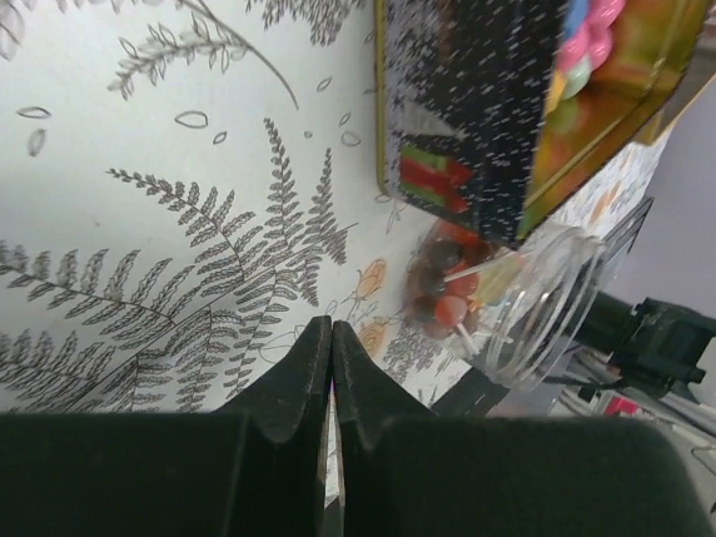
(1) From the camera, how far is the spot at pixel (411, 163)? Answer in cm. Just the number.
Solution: 16.5
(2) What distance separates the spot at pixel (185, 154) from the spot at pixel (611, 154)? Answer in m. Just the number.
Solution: 0.172
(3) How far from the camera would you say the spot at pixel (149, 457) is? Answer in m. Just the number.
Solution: 0.031
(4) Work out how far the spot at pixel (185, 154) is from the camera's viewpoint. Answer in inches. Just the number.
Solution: 4.6
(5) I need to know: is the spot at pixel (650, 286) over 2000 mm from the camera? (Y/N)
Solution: N
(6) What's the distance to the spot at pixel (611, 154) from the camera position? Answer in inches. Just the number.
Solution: 8.1
